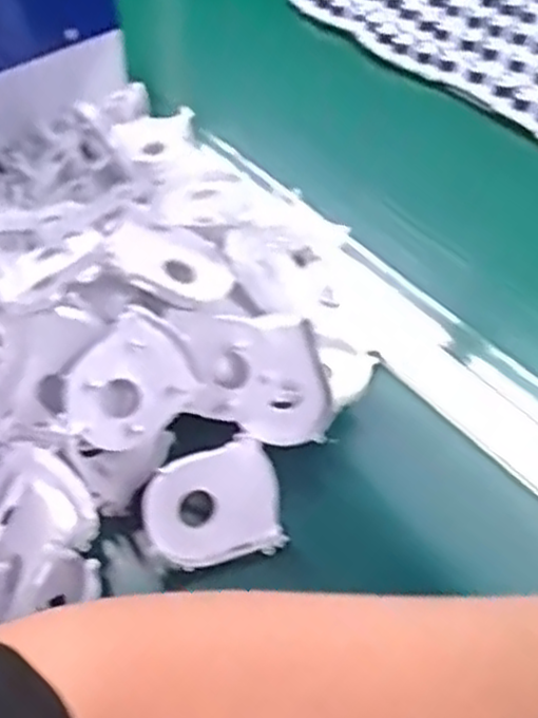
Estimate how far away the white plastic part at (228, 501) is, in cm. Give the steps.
Edge pixels: (141, 519), (279, 489)
Physical size ≈ 8.4 cm
Size in pixels = √((279 - 141)² + (519 - 489)²) = 141 px
Focal length ≈ 780 px
Distance = focal length · physical size / size in pixels = 780 · 8.4 / 141 = 46.5 cm
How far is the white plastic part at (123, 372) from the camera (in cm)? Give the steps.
Edge pixels: (72, 434), (173, 333)
Physical size ≈ 8.6 cm
Size in pixels = √((173 - 72)² + (434 - 333)²) = 143 px
Distance = focal length · physical size / size in pixels = 780 · 8.6 / 143 = 46.9 cm
